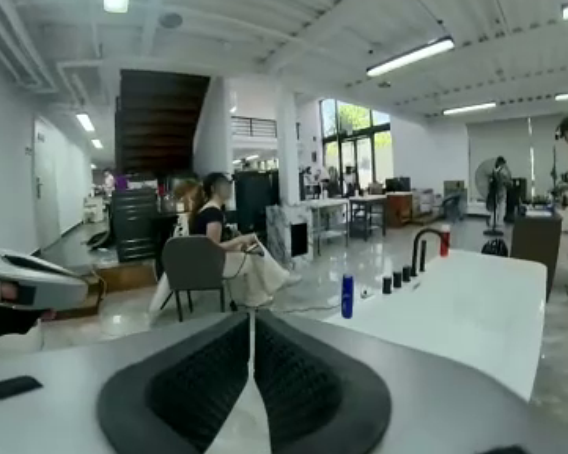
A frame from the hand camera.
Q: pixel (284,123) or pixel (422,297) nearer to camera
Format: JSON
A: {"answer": "pixel (422,297)"}
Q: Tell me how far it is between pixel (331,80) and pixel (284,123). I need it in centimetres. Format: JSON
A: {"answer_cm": 124}
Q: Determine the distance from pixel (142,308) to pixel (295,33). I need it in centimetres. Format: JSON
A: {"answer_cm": 327}
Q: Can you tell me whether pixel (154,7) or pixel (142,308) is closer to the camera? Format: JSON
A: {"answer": "pixel (154,7)"}
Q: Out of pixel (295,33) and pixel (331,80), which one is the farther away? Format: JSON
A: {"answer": "pixel (331,80)"}
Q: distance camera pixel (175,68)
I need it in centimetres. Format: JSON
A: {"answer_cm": 215}
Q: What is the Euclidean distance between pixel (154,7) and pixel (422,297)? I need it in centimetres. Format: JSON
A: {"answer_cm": 260}
